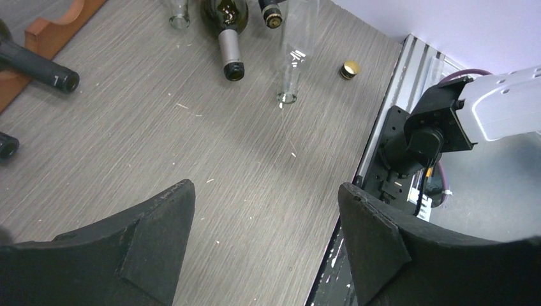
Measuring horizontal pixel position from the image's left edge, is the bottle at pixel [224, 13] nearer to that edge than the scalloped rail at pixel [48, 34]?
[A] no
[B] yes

[A]

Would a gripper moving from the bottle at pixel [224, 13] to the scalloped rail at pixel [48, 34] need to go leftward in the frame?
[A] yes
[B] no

[A]

